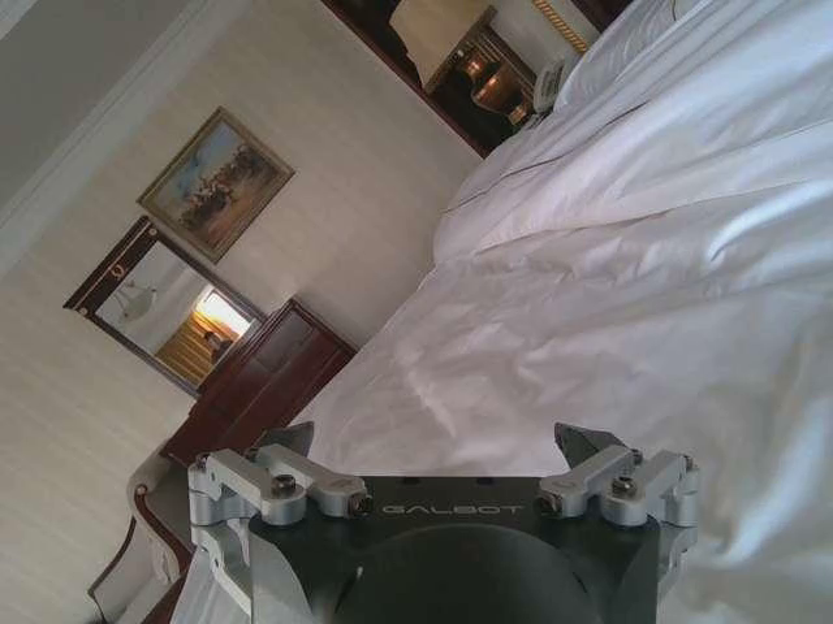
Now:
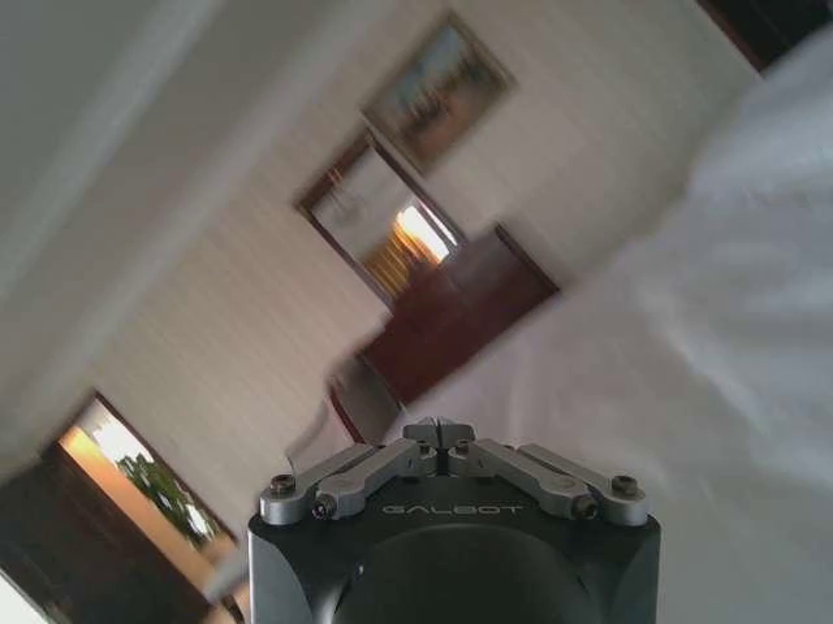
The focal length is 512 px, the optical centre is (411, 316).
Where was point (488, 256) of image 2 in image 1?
[289, 330]
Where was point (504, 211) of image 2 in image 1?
[298, 287]
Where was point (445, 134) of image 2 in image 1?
[231, 220]
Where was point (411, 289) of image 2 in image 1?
[216, 371]
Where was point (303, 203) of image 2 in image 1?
[83, 303]
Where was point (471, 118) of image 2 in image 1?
[255, 205]
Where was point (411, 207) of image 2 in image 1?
[208, 292]
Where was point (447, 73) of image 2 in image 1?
[224, 164]
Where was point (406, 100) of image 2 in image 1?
[187, 191]
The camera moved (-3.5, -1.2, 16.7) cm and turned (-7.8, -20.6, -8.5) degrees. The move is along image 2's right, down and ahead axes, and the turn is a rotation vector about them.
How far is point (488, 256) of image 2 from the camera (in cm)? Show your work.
Same point in image 1: (289, 330)
Lens distortion: small
With the camera's turn undone = (289, 330) rotated by (7.8, 20.6, 8.5) degrees = (480, 256)
Parallax in x = 480 - 488 = -8 px, too small to triangulate
Depth ≈ 283.6 cm
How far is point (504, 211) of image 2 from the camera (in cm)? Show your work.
Same point in image 1: (298, 287)
Lens distortion: small
With the camera's turn undone = (298, 287) rotated by (7.8, 20.6, 8.5) degrees = (495, 214)
Parallax in x = 495 - 504 = -9 px, too small to triangulate
Depth ≈ 321.5 cm
